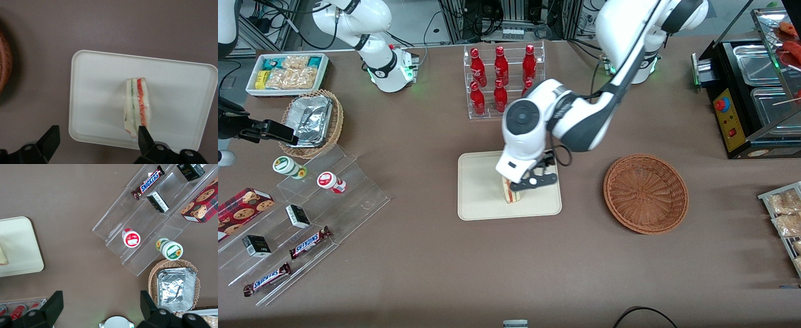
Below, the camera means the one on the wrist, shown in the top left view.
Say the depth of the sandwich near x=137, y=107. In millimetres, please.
Roughly 311 millimetres from the viewpoint.
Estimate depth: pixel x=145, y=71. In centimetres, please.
The camera is 35.2 centimetres from pixel x=145, y=71.
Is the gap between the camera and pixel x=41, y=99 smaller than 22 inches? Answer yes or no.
Yes
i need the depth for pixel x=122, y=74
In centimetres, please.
Around 35.8 centimetres.
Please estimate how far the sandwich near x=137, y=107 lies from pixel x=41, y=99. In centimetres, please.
27.7 centimetres
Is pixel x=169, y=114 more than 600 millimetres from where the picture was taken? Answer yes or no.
No
